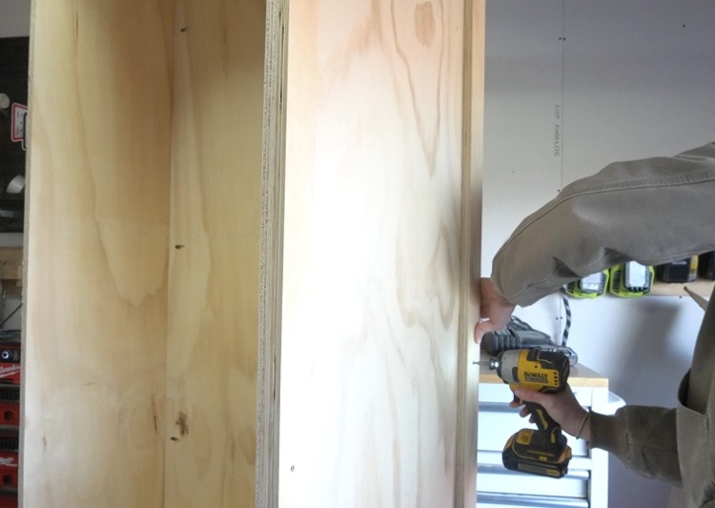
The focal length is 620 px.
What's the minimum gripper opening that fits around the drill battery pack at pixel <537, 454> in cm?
6.7 centimeters.
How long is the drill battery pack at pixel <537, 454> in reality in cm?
10.4 centimeters.
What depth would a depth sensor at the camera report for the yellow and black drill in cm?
97.0 centimeters.
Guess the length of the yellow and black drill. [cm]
19.6 centimeters.
